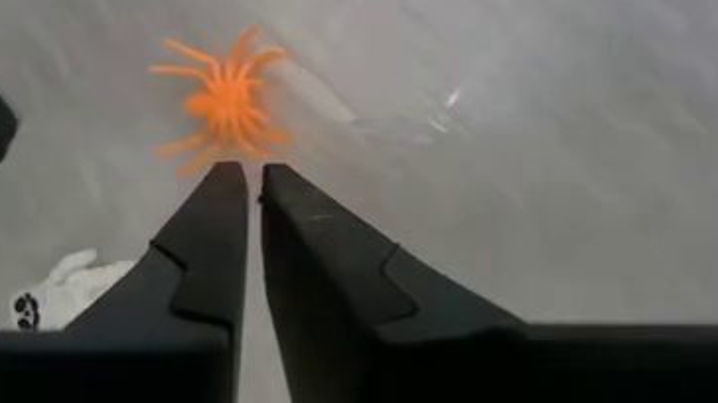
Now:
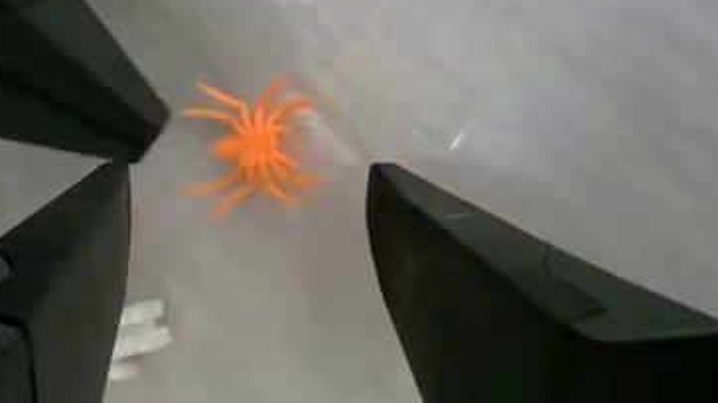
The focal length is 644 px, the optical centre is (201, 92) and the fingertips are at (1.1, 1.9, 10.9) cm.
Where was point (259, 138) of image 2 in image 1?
[230, 94]
